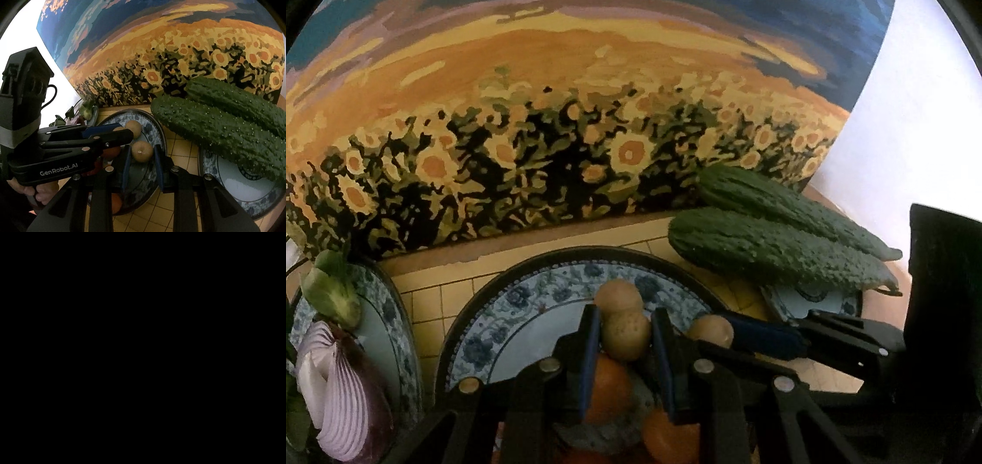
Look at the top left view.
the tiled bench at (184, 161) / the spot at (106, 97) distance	0.22 m.
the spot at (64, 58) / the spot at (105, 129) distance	0.24 m.
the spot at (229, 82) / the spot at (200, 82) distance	0.05 m.
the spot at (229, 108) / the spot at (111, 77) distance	0.20 m.
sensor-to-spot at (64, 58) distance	0.20 m.
